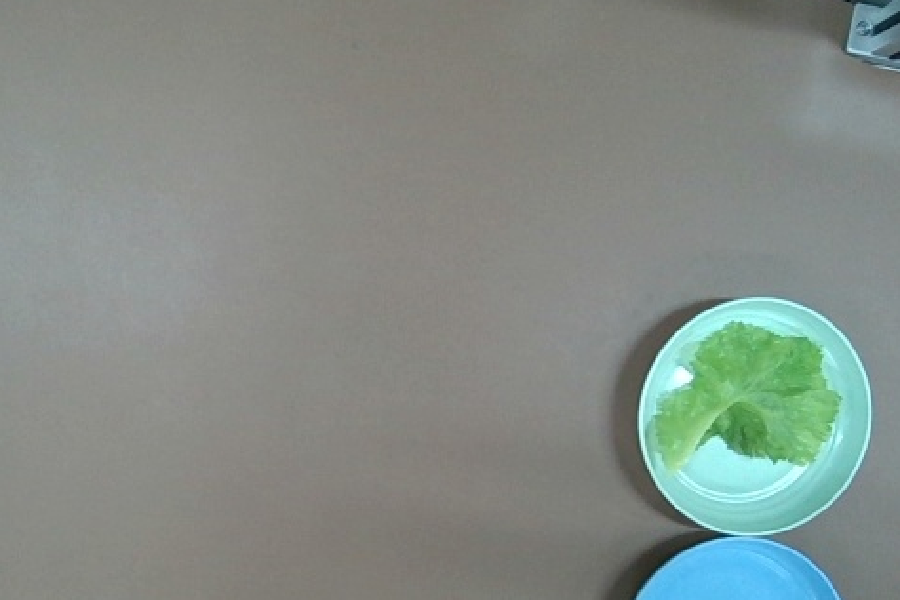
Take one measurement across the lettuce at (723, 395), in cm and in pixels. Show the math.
True span ≈ 14.3 cm
Edges: (661, 399), (830, 389)
Apparent span = √((830 - 661)² + (399 - 389)²) = 169 px
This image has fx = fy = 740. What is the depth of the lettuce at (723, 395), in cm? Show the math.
Depth = focal length · true span / apparent span = 740 · 14.3 / 169 = 62.6 cm
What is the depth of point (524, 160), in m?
0.613
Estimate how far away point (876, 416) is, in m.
0.636
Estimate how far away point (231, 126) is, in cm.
60.3
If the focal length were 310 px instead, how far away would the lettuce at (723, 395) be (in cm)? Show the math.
Depth = focal length · true span / apparent span = 310 · 14.3 / 169 = 26.2 cm
